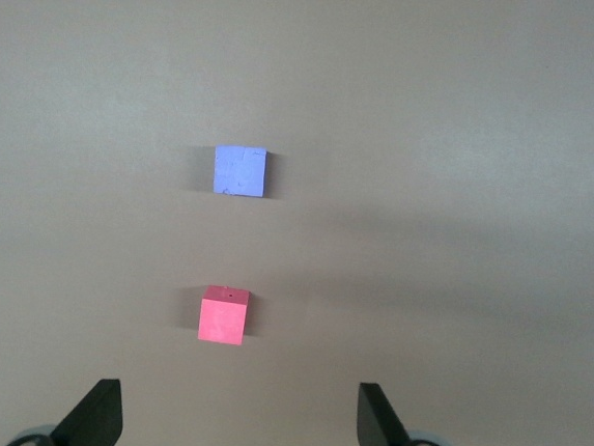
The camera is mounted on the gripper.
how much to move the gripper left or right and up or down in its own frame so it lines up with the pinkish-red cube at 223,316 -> 4.7 centimeters left and 5.6 centimeters down.
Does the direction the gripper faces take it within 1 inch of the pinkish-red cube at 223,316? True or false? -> False.
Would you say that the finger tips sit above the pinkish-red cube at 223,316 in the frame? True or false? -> False.
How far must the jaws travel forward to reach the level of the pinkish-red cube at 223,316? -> 37.3 centimeters.
